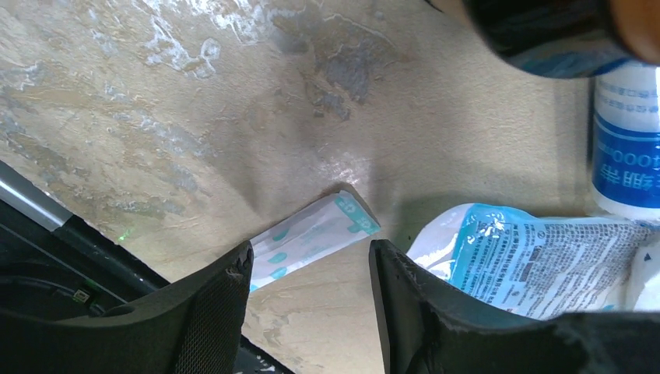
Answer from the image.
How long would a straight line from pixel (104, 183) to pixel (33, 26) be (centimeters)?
6.5
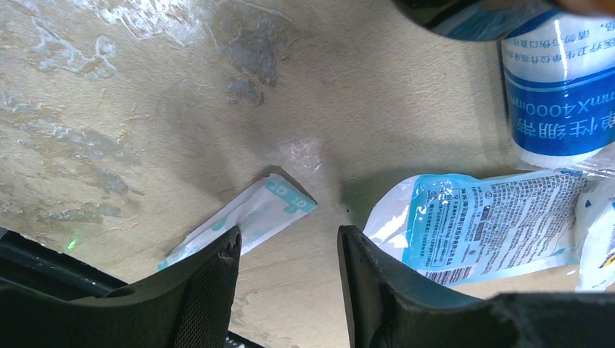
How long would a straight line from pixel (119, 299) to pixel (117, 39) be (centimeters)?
8.4
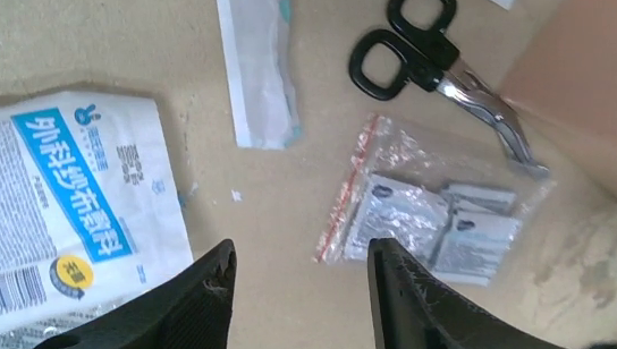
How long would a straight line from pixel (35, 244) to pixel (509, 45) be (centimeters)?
24.4
